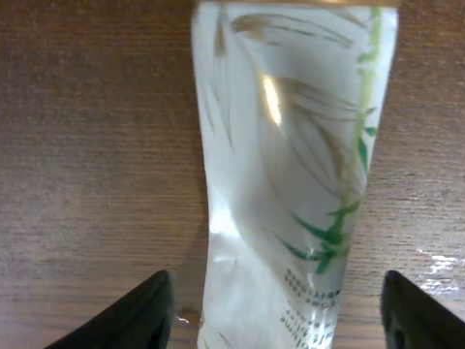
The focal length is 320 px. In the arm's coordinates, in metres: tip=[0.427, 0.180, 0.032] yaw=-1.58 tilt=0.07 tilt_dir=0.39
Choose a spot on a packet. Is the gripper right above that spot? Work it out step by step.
Packet: pixel (293, 58)
Where the gripper would land: (273, 247)
Error right in the picture ~ 0.004 m
Error up in the picture ~ 0.065 m
Picture right, in the arm's axes = (cos(yaw), sin(yaw)) = (cos(-1.58), sin(-1.58)) = (-0.009, -1.000)
Picture up, in the arm's axes = (-sin(yaw), cos(yaw)) = (1.000, -0.009)
Move = error right * picture right + error up * picture up = 0.004 * (-0.009, -1.000) + 0.065 * (1.000, -0.009) = (0.065, -0.005) m
Target = tip + move = (0.427, 0.180) + (0.065, -0.005) = (0.492, 0.175) m
Distance to move = sqrt(0.065**2 + (-0.005)**2) = 0.065 m
Lined up (within 0.02 m)? 0.065 >= 0.02, so no
